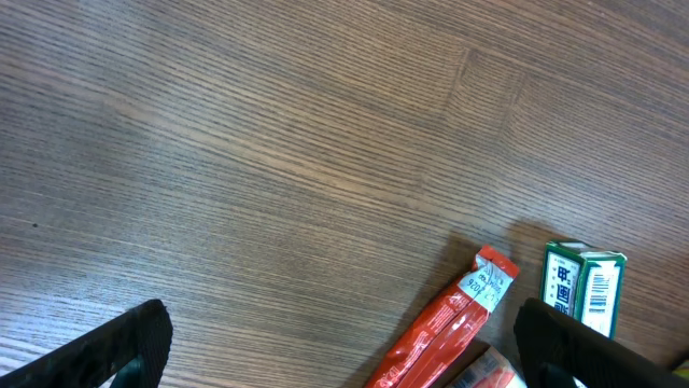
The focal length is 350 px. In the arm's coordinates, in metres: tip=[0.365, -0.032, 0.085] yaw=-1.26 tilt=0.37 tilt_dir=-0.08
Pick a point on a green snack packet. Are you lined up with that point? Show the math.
Green snack packet: pixel (582, 268)
Where the gripper would land: (318, 234)
Offset right in the image ≈ 0.141 m
Offset up in the image ≈ -0.015 m
Image right, in the arm's axes = (cos(yaw), sin(yaw)) = (cos(-1.26), sin(-1.26)) = (0.306, -0.952)
Image up, in the arm's axes = (-sin(yaw), cos(yaw)) = (0.952, 0.306)
Move = offset right · image right + offset up · image up = 0.141 · (0.306, -0.952) + (-0.015) · (0.952, 0.306) = (0.029, -0.139) m
Goal = tip + move = (0.365, -0.032) + (0.029, -0.139) = (0.394, -0.171) m
Length of the move = √(0.029² + (-0.139)²) = 0.142 m
Lined up (within 0.02 m)? 0.142 ≥ 0.02, so no
